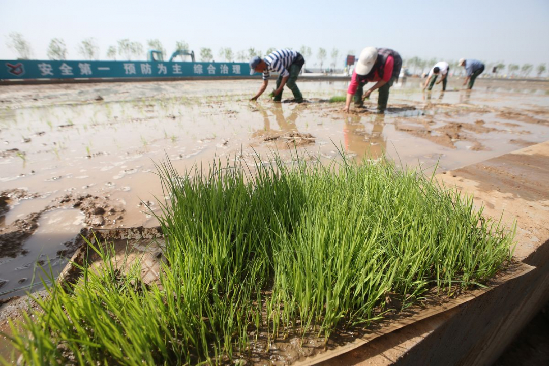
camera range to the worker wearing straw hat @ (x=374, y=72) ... 4.9m
